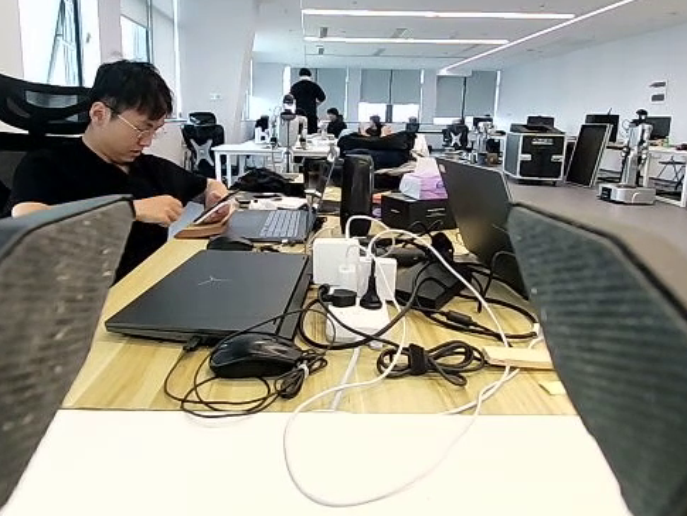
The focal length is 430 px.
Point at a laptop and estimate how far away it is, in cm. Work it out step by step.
Position in the image: (224, 292)
Endpoints: (138, 297), (305, 297)
Size in the image = 305 − 138 = 167 px
Actual size ≈ 27.0 cm
Depth = focal length × actual size ÷ size in the image = 430 × 27.0 ÷ 167 = 69.5 cm
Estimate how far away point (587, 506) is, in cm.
34.6
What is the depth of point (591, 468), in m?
0.385
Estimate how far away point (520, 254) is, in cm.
8.7
